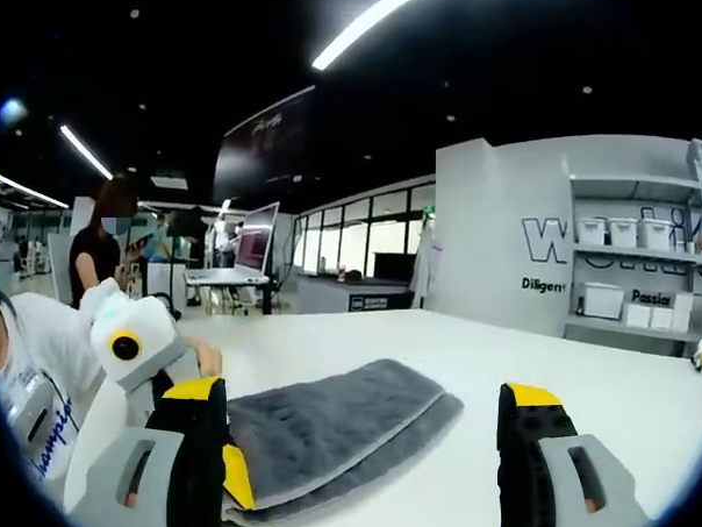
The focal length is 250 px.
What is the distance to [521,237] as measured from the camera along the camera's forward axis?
2165 mm

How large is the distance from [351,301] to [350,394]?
2.21 metres

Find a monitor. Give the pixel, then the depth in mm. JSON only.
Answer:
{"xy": [256, 250], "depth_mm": 803}

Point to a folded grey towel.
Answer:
(331, 431)

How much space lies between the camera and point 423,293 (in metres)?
2.68

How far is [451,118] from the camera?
2167mm

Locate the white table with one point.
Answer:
(577, 365)

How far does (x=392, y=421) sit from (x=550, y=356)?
1.827ft

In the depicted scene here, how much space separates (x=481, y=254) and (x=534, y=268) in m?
0.64

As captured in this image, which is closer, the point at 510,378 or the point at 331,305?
the point at 510,378

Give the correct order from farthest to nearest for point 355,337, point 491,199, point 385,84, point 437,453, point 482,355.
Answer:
point 491,199 > point 385,84 > point 355,337 > point 482,355 > point 437,453

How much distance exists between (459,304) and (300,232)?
14.604ft

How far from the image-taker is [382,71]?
70.88 inches

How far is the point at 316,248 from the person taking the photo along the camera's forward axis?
6072 millimetres

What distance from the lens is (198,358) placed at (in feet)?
0.53

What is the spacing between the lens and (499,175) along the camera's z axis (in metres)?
2.35

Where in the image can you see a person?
(105, 244)

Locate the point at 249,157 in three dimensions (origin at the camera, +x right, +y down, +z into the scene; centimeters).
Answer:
(-38.0, -39.8, 80.5)

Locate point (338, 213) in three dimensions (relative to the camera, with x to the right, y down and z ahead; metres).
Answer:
(-0.284, -1.164, 5.651)

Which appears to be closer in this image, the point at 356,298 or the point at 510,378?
the point at 510,378

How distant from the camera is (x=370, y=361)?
487 millimetres
